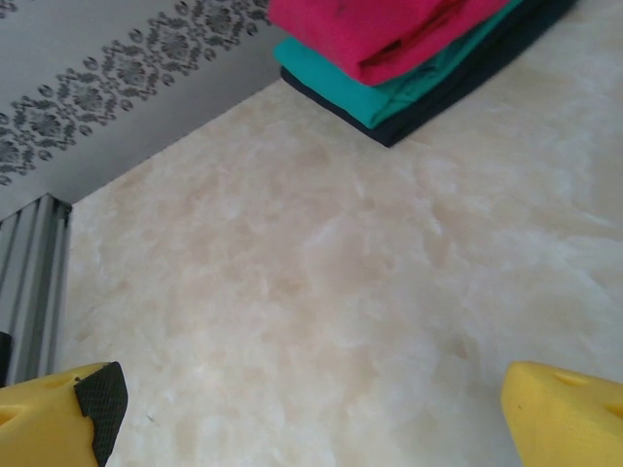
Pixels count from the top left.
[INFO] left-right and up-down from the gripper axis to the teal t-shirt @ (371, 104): 5 centimetres to the right, 4 centimetres up
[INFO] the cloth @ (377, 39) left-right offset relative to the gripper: 4 centimetres to the right
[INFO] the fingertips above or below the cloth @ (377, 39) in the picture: below
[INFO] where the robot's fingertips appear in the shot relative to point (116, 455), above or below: above
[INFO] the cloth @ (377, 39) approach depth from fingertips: 22 centimetres
